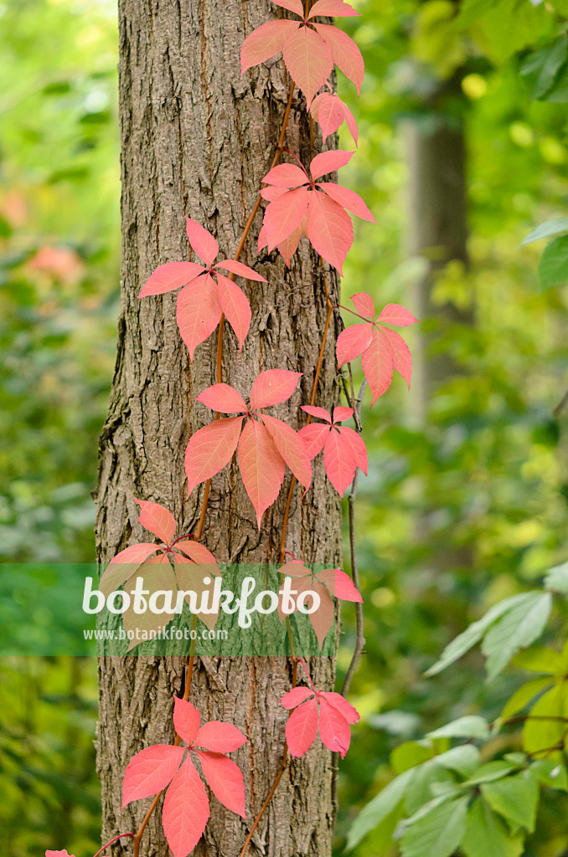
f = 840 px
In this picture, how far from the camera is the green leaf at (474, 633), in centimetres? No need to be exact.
69

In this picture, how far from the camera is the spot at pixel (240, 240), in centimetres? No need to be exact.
54

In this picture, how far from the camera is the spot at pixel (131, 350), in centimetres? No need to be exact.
57

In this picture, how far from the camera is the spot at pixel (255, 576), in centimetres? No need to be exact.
54

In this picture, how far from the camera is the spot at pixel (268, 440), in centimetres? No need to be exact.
50

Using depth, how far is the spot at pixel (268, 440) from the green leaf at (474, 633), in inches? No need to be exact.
12

